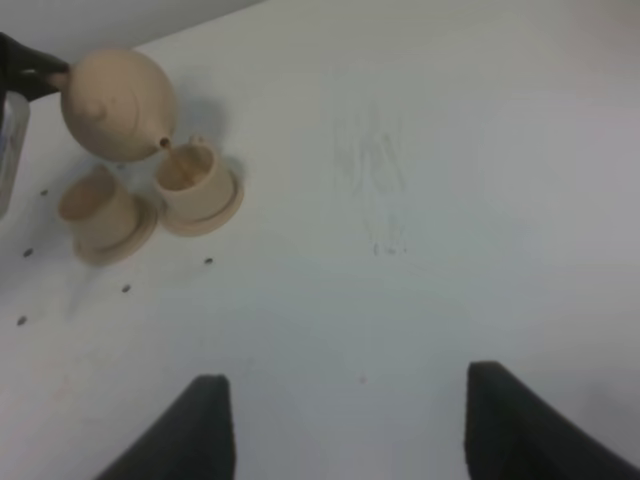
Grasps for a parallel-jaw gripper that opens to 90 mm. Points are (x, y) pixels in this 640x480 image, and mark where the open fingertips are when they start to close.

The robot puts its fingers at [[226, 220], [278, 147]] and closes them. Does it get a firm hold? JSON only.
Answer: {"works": false, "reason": "misses"}

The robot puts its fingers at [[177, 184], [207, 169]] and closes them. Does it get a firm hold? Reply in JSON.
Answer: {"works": false, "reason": "too_narrow"}

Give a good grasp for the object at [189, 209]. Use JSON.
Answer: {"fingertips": [[152, 204], [236, 161]]}

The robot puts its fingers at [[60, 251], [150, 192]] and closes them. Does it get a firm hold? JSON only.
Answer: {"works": true}

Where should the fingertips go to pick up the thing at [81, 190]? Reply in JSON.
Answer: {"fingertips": [[53, 234], [151, 200]]}

